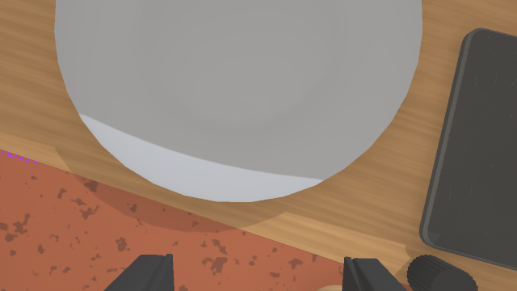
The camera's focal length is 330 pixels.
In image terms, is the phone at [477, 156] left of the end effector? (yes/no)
No.

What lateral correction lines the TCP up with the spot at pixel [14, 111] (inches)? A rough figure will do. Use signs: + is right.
-6

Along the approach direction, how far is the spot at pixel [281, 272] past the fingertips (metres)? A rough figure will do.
0.11

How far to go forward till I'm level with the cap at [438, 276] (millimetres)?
79

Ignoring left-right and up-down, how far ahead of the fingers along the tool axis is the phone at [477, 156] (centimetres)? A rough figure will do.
12

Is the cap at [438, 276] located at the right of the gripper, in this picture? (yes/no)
Yes.

